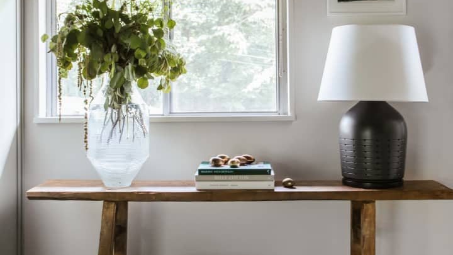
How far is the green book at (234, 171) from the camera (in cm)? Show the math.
Edge pixels: (197, 169), (272, 169)
Actual span ≈ 31.1 cm
Apparent span = 272 − 197 = 75 px
Focal length ≈ 540 px
Depth = focal length × actual span ÷ apparent span = 540 × 31.1 ÷ 75 = 223.9 cm
